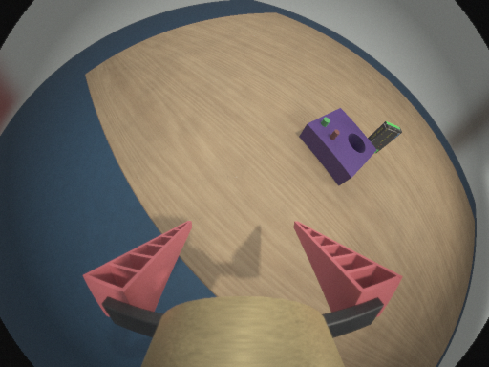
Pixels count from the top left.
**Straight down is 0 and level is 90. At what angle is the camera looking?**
22°

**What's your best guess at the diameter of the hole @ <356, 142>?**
4.0 centimeters

